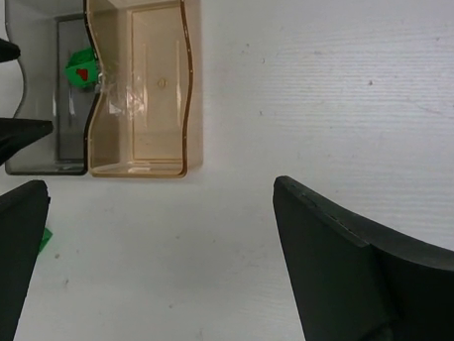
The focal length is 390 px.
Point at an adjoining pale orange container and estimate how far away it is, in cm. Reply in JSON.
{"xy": [144, 9], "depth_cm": 36.1}
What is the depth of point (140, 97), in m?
0.363
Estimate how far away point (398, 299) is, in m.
0.066
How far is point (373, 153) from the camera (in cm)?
30.3
